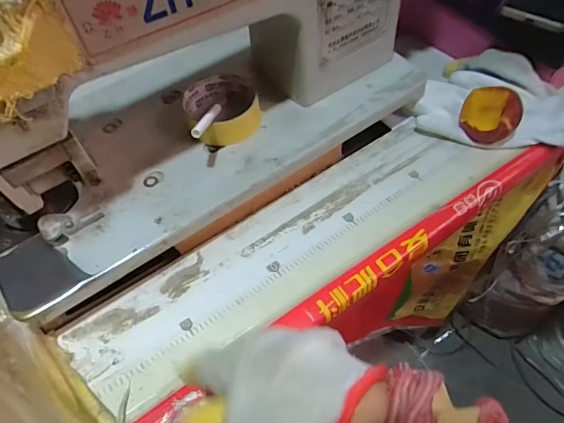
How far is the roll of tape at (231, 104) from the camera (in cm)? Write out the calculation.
Edges: (184, 110), (261, 110)
Actual size ≈ 8.5 cm
Size in the image = 261 − 184 = 77 px
Focal length ≈ 400 px
Distance = focal length × actual size ÷ size in the image = 400 × 8.5 ÷ 77 = 44.2 cm
